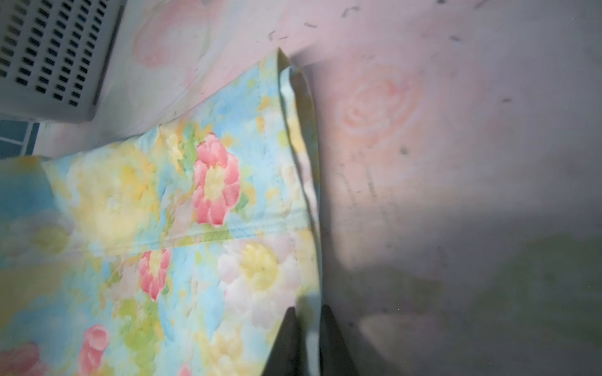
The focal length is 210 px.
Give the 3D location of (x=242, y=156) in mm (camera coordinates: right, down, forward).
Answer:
(-34, -19, 112)

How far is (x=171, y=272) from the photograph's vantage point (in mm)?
143

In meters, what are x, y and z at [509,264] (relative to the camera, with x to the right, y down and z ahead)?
(0.070, 0.022, 0.072)

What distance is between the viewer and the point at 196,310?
12.9 cm

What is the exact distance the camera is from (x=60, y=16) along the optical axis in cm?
24.2

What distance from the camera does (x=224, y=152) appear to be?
4.65 inches

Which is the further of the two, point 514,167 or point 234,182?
point 234,182

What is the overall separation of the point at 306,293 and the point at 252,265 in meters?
0.032

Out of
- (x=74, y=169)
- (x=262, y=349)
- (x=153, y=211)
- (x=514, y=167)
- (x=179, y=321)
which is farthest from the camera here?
(x=74, y=169)

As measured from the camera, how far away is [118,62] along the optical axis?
276 millimetres

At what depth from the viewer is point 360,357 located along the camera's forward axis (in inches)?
3.51

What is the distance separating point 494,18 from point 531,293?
9.9 centimetres

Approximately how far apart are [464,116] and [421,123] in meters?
0.015

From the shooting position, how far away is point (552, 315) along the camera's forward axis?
66 millimetres

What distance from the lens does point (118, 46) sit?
0.935 ft

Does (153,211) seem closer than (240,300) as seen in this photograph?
No

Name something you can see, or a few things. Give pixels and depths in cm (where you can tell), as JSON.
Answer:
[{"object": "rose-printed table", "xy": [424, 137], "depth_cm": 9.2}, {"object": "white perforated basket", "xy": [49, 55]}, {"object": "floral skirt", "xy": [182, 209], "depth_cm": 14.2}]

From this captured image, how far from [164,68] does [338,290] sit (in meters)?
0.253
